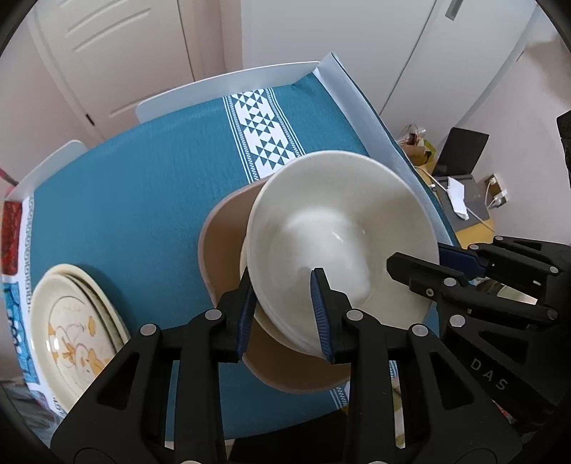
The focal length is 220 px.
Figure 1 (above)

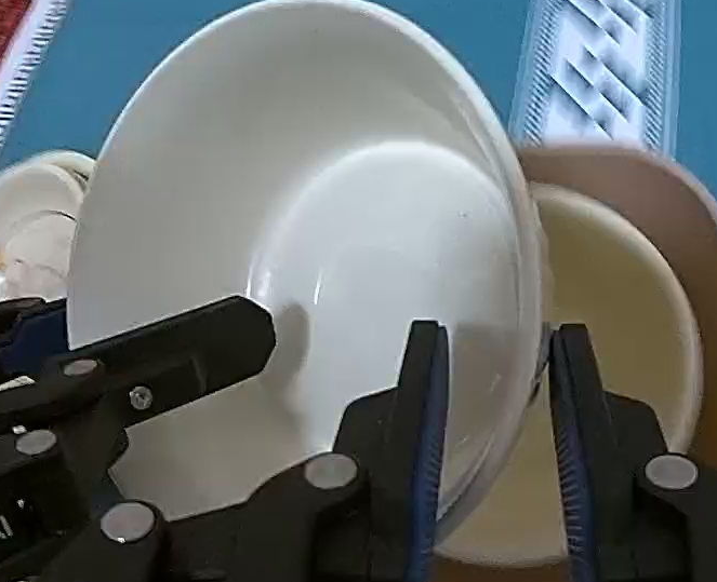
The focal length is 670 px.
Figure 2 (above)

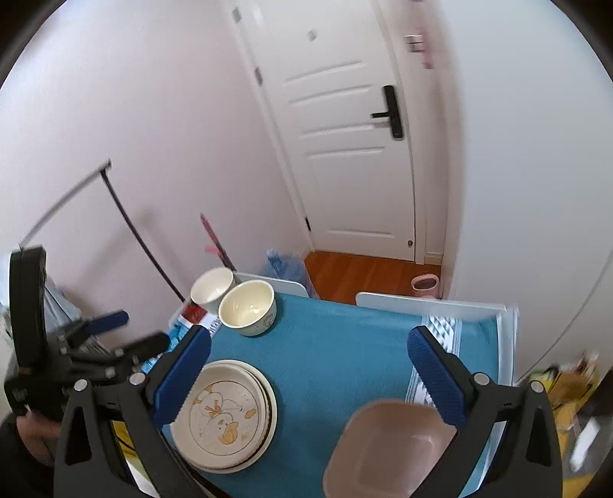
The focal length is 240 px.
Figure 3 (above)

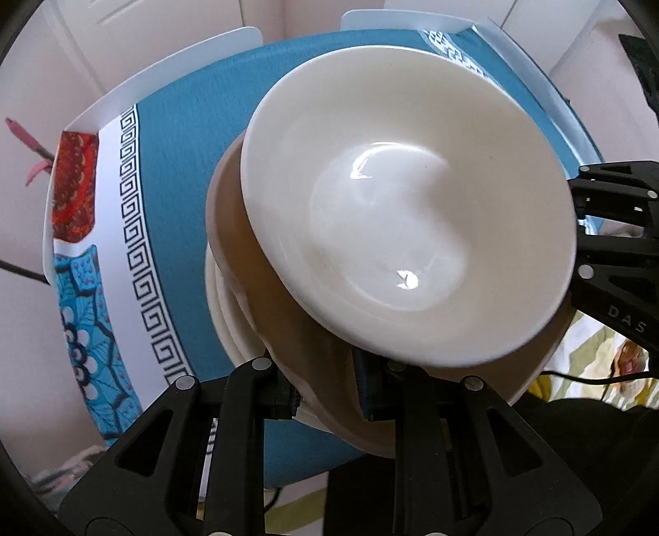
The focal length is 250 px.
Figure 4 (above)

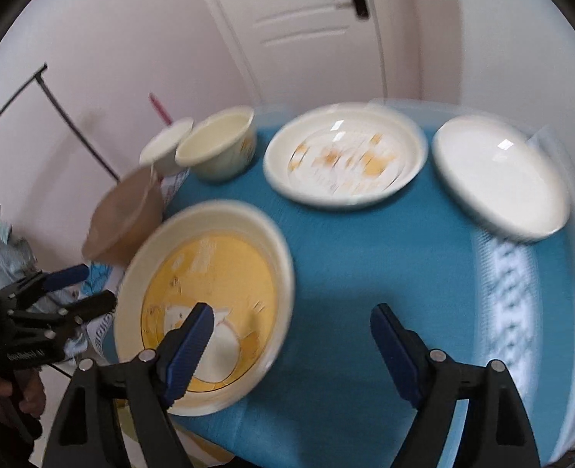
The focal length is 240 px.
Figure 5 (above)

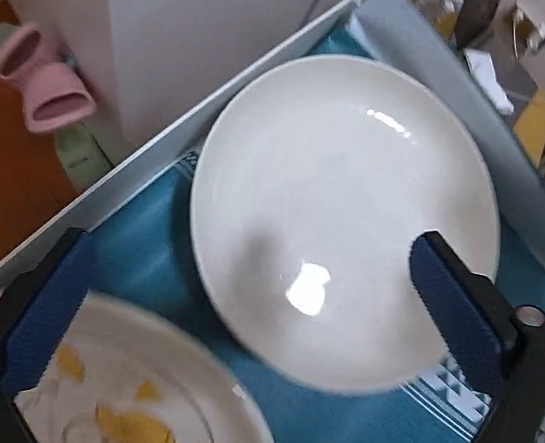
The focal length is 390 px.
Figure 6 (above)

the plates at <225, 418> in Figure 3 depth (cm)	29
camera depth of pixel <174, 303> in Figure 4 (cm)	16
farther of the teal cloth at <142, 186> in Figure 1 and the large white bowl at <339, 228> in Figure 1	teal cloth
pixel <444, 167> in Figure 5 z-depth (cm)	19
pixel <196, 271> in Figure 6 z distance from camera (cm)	23
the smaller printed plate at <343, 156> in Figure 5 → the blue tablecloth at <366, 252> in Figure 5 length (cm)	12
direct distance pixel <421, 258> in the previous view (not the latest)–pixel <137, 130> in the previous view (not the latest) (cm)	99
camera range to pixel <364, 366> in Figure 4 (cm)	8
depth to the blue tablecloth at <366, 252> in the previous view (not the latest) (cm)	19
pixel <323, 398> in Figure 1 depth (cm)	15
